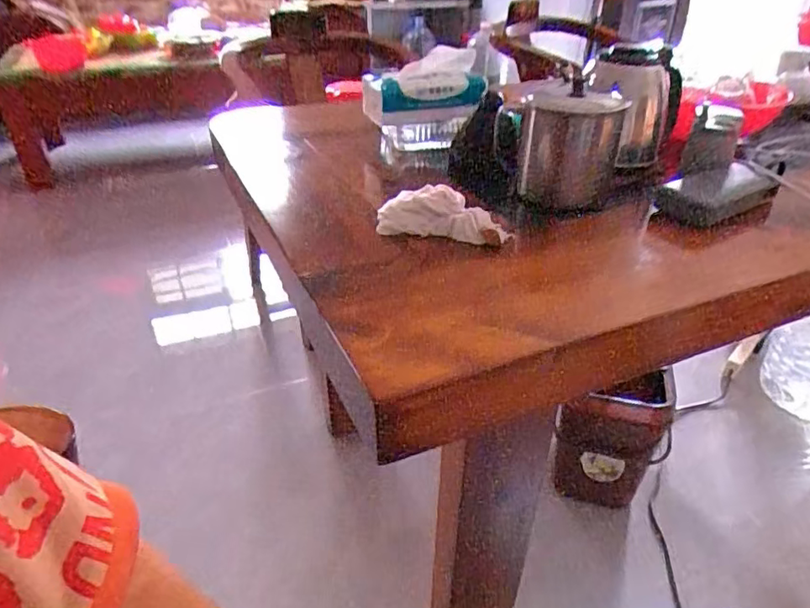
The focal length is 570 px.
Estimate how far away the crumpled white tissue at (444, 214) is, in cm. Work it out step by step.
Opposite edges: (376, 221), (513, 235)
Physical size ≈ 14.3 cm
Size in pixels = √((513 − 376)² + (235 − 221)²) = 138 px
Distance = focal length × physical size / size in pixels = 570 × 14.3 / 138 = 59.1 cm
